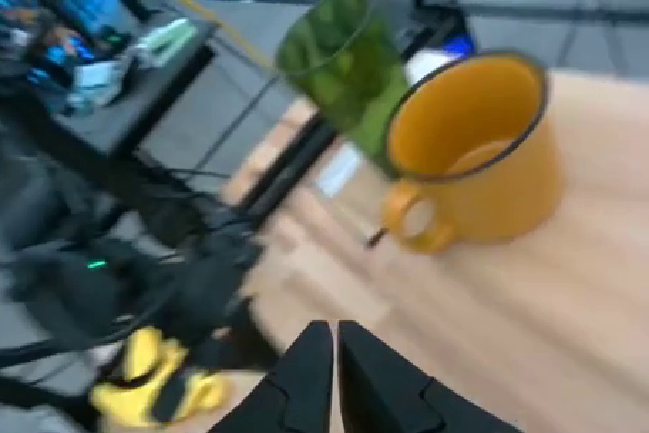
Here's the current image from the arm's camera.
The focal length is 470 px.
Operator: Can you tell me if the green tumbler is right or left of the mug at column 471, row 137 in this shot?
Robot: left
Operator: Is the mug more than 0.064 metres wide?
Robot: yes
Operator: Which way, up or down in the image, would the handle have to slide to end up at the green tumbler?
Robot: up
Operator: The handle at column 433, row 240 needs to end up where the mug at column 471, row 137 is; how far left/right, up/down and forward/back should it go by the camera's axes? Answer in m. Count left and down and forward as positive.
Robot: -0.033, -0.081, 0.010
